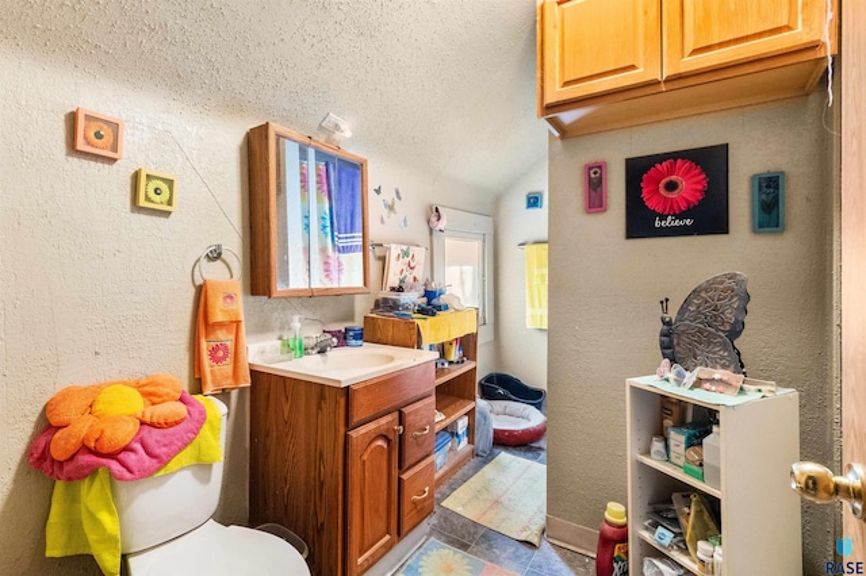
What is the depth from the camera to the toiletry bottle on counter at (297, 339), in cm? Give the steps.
Edges: (295, 315), (299, 358)
Real span across the view ~ 19.8 cm
Span in pixels = sqrt((299 - 295)**2 + (358 - 315)**2) = 43 px
Focal length ~ 400 px
Depth = focal length * real span / span in pixels = 400 * 19.8 / 43 = 184.2 cm
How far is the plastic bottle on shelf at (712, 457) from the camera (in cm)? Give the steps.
Edges: (713, 425), (715, 489)
Real span across the view ~ 18.5 cm
Span in pixels = sqrt((715 - 713)**2 + (489 - 425)**2) = 64 px
Depth = focal length * real span / span in pixels = 400 * 18.5 / 64 = 115.6 cm
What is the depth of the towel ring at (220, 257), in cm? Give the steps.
Edges: (191, 270), (242, 270)
Real span across the view ~ 20.1 cm
Span in pixels = 242 - 191 = 51 px
Depth = focal length * real span / span in pixels = 400 * 20.1 / 51 = 157.6 cm
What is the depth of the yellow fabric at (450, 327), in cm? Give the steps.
Edges: (419, 332), (478, 319)
Real span across the view ~ 35.7 cm
Span in pixels = sqrt((478 - 419)**2 + (332 - 319)**2) = 60 px
Depth = focal length * real span / span in pixels = 400 * 35.7 / 60 = 238.0 cm
